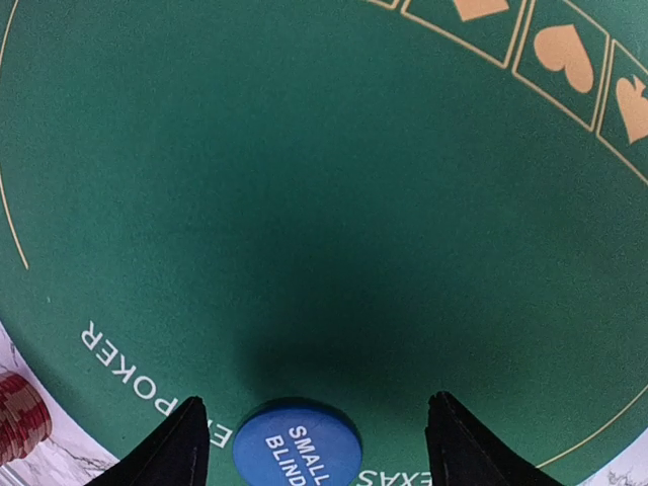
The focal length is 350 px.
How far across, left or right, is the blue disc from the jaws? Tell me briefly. 0.4 inches left to line up with the blue disc.
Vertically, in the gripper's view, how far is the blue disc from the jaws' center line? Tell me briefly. Offset is 1.1 inches down.
